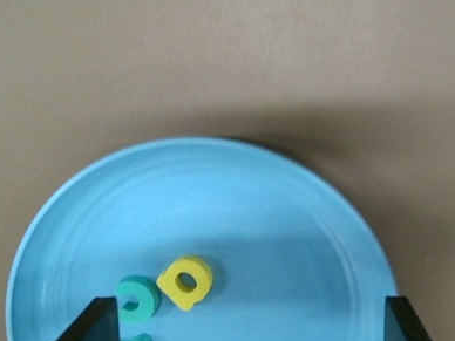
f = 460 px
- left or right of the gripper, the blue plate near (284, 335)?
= right
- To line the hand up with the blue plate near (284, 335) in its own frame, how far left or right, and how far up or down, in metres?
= right: 0.012; down: 0.052
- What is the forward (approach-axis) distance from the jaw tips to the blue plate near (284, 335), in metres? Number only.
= 0.075
